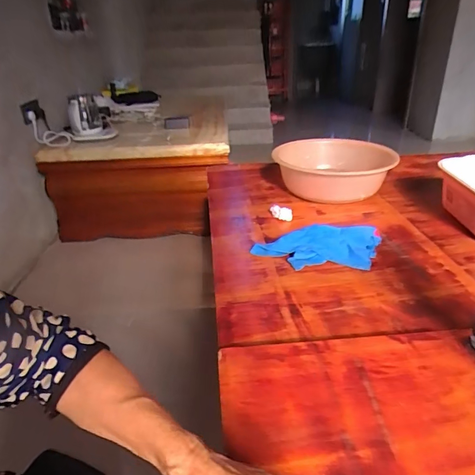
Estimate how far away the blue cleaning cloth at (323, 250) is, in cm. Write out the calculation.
Opposite edges: (251, 248), (377, 247)
Physical span ≈ 25.3 cm
Span in pixels = √((377 − 251)² + (248 − 247)²) = 126 px
Focal length ≈ 380 px
Distance from the camera = focal length × physical span ÷ span in pixels = 380 × 25.3 ÷ 126 = 76.3 cm
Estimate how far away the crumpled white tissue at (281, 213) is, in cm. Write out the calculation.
Opposite edges: (269, 210), (292, 216)
Physical span ≈ 5.9 cm
Span in pixels = √((292 − 269)² + (216 − 210)²) = 24 px
Distance from the camera = focal length × physical span ÷ span in pixels = 380 × 5.9 ÷ 24 = 93.4 cm
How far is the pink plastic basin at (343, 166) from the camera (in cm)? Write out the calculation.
Opposite edges: (271, 157), (399, 157)
Physical span ≈ 35.7 cm
Span in pixels = 399 − 271 = 128 px
Distance from the camera = focal length × physical span ÷ span in pixels = 380 × 35.7 ÷ 128 = 106.0 cm
